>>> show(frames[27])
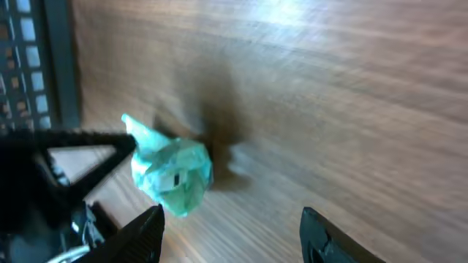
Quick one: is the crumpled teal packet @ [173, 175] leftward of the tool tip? Yep
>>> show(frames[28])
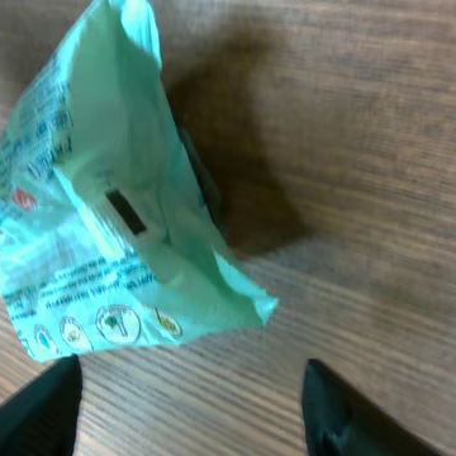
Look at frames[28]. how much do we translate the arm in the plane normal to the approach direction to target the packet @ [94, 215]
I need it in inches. left: 0.8 and up: 1.5
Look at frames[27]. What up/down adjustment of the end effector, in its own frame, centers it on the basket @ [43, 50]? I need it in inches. up: 1.4
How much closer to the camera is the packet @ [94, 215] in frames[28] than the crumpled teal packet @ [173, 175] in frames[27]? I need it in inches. 4.3
